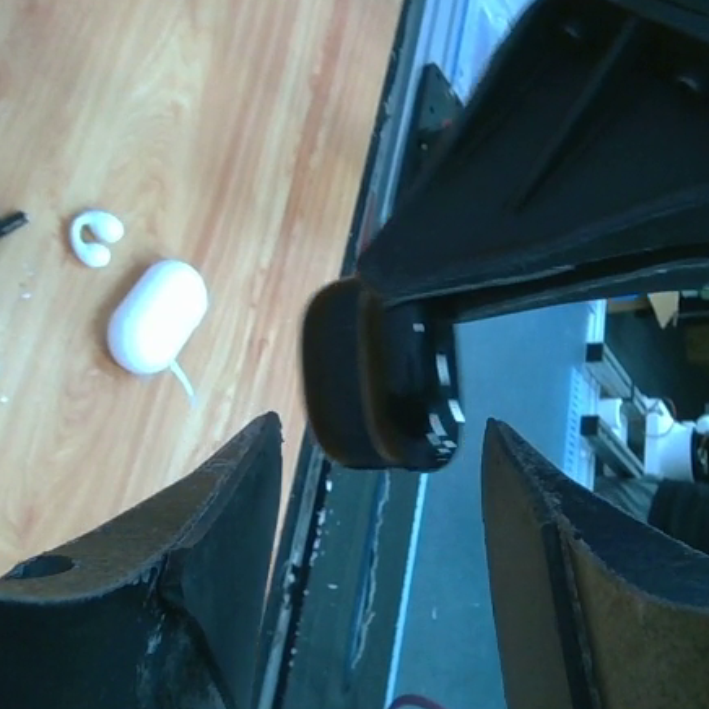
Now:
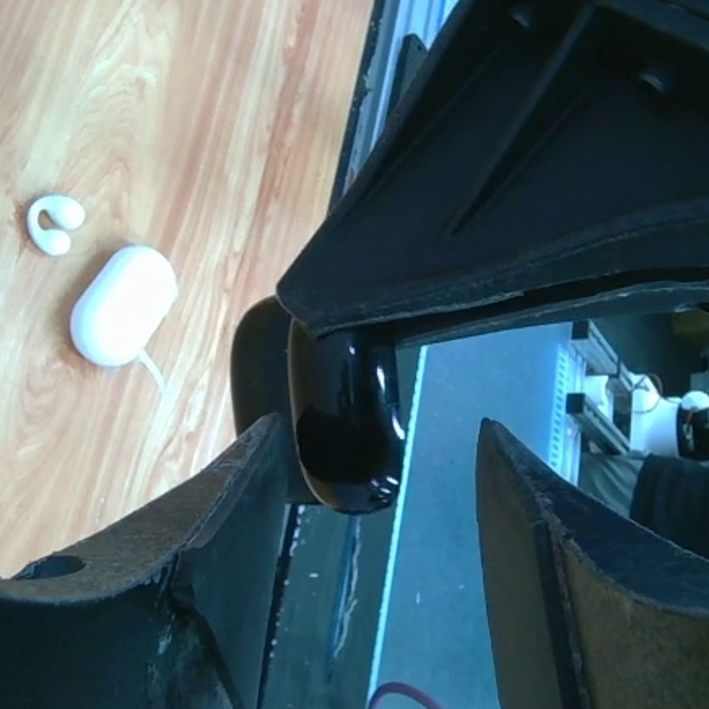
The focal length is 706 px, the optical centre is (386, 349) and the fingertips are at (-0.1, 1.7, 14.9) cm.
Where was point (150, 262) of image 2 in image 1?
[183, 276]
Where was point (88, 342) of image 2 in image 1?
[124, 351]
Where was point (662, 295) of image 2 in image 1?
[695, 271]
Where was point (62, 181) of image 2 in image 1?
[103, 198]
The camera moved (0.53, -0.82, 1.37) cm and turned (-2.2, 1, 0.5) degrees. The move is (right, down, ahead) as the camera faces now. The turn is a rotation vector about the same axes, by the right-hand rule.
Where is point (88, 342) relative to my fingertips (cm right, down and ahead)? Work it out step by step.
In image 1: (124, 351)
Lens distortion: small
Without the rotation = (124, 351) rotated by (2.2, -1, -0.5) degrees = (110, 326)
Disparity in x = 110 - 88 = 22 px
Pixels from centre = 110 - 386 = -276 px
Depth = (focal length * move right - pixels from centre * move ahead) / disparity = (706 * 0.53 - (-276) * 1.37) / 22 = (374.18 - (-378.12)) / 22 = 752.3 / 22 = 34.2 cm
Right of the camera = (x - centre x) * depth / focal length = (88 - 386) * 34.2 / 706 = -14.4 cm
Down from the camera = (y - centre y) * depth / focal length = (342 - 349) * 34.2 / 706 = -0.3 cm
Offset = (right, down, depth) - fingertips = (-14.4, -0.3, 34.2) - (-0.1, 1.7, 14.9) = (-14.3, -2.0, 19.3) cm
Between the fingers? no
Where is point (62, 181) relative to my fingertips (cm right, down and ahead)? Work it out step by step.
In image 1: (103, 198)
Lens distortion: small, but the shift is too small to rely on once the turn is undone
Estimated depth ~ 34.3 cm
Right of the camera ~ -15.9 cm
Down from the camera ~ -8.3 cm
Offset = (right, down, depth) - fingertips = (-15.9, -8.3, 34.3) - (-0.1, 1.7, 14.9) = (-15.8, -10.0, 19.4) cm
Between the fingers? no
